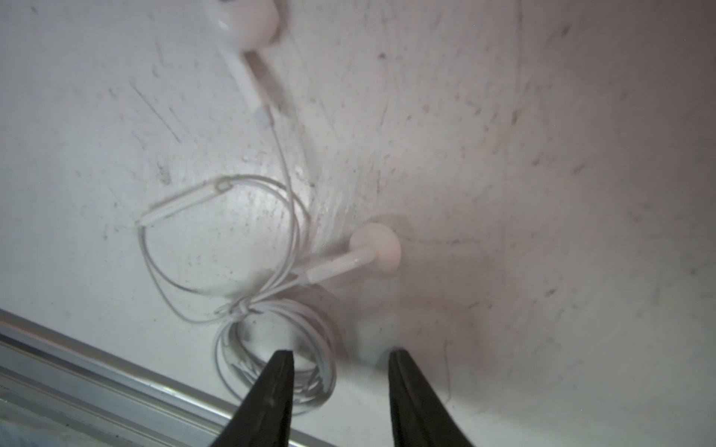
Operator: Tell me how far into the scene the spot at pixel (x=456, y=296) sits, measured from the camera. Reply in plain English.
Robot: Along the camera's viewing axis, the spot at pixel (x=456, y=296) is 8.7 cm out.
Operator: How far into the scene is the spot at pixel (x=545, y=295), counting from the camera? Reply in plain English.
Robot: The spot at pixel (x=545, y=295) has a depth from the camera of 8.1 cm.
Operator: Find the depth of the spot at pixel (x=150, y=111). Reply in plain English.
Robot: The spot at pixel (x=150, y=111) lies at roughly 8.2 cm from the camera.
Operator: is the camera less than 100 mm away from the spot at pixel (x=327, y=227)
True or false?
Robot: True.
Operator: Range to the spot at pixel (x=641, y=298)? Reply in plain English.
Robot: Measured from the camera, the spot at pixel (x=641, y=298) is 7.7 cm away.
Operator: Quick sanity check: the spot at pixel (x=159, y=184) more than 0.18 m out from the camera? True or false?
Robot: False.
